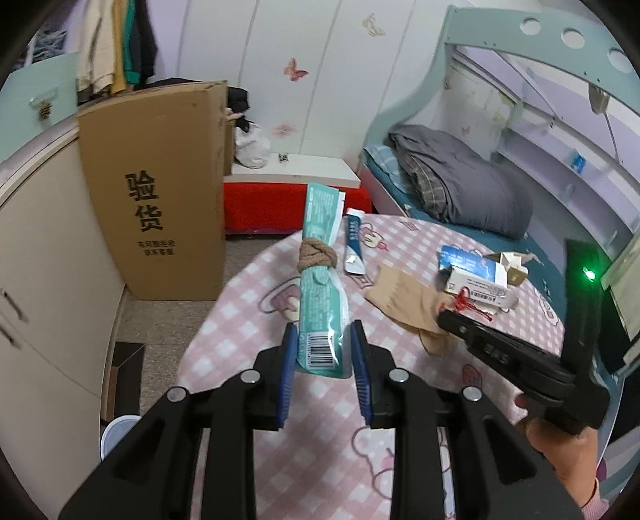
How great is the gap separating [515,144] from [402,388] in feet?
7.128

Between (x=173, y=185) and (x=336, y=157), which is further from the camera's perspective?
(x=336, y=157)

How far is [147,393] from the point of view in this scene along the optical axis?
0.637 metres

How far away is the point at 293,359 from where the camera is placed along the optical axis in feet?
0.349

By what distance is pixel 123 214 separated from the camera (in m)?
0.598

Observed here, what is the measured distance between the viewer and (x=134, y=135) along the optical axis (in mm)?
442

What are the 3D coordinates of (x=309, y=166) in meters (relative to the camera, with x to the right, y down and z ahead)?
(-0.066, -0.532, 1.224)

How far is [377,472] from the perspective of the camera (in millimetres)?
125

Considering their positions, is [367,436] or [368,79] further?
[368,79]

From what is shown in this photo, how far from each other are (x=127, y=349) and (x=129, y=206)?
0.568 metres

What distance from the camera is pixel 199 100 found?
44.7cm

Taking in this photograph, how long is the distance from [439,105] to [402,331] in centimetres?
163.4

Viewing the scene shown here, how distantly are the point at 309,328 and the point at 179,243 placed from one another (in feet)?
2.629

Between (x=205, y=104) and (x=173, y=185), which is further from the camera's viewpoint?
(x=173, y=185)

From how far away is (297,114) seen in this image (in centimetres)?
115.3

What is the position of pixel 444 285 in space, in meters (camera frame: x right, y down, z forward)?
(0.153, 0.022, 0.280)

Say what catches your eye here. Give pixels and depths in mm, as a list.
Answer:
- teal plastic wrapper [322, 280]: 137 mm
- big brown cardboard box [160, 192]: 598 mm

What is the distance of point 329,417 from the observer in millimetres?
152
